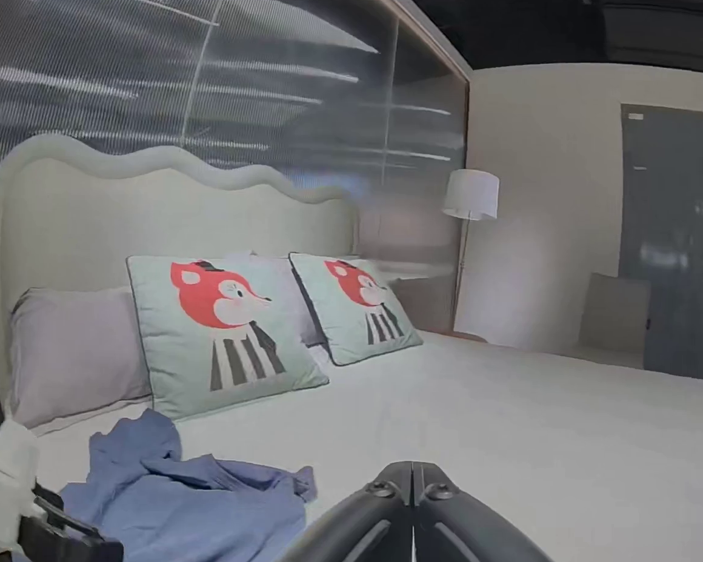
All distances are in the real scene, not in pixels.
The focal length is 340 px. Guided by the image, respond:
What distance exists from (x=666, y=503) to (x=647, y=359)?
97.77 inches

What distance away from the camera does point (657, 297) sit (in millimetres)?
1889

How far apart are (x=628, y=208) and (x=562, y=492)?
2627mm

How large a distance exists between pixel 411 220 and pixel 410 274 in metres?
0.376

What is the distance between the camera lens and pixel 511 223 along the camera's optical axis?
2.635m

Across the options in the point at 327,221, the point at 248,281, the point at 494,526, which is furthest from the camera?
the point at 327,221

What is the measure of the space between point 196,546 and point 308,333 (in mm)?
876

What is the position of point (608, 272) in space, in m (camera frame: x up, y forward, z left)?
(0.114, 2.142, -1.953)

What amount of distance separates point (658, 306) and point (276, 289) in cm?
268.4

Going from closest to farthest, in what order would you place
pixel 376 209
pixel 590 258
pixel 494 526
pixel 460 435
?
pixel 494 526, pixel 460 435, pixel 376 209, pixel 590 258

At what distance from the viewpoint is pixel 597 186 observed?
2185 mm

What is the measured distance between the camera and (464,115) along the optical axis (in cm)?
289.1

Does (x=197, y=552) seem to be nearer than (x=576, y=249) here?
Yes

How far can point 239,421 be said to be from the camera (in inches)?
24.08

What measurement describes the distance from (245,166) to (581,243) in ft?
7.913

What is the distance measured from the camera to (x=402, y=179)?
219.0 cm

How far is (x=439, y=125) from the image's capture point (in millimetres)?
2529

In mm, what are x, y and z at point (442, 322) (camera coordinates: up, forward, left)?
(-345, 2800, -760)

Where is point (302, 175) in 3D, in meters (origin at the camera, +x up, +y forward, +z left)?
(0.474, 1.526, 0.233)

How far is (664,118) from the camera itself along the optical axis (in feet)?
5.801

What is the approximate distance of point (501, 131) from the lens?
268.9cm

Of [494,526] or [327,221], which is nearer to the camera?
[494,526]

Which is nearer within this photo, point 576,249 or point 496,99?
point 576,249
